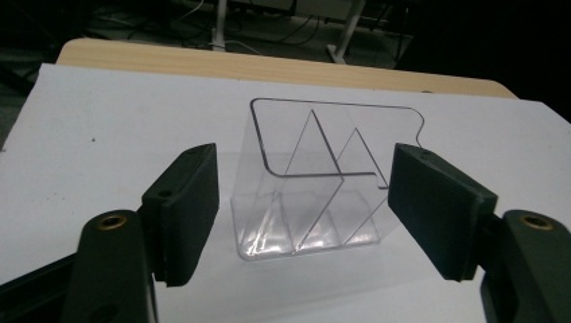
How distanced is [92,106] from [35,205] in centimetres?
10.8

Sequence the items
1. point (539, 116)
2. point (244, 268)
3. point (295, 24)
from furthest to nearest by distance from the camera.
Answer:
point (295, 24), point (539, 116), point (244, 268)

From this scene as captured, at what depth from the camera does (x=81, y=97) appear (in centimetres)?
27.6

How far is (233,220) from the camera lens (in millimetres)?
226

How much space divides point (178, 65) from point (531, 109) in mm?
602

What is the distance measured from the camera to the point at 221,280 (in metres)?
0.200

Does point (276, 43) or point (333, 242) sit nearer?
point (333, 242)

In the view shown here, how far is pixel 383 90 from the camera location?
1.403 ft

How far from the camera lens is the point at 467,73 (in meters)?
1.229

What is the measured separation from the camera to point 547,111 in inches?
21.20

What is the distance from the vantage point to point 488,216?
0.073 meters

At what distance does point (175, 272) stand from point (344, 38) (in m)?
1.789

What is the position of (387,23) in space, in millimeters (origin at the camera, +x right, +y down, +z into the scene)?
(772, -1053, 2215)

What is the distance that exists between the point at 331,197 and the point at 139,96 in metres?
0.235

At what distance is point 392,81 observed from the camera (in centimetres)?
49.5

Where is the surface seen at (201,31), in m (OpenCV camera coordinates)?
(-0.461, -0.710, 1.588)

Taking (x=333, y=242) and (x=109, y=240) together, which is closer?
(x=109, y=240)
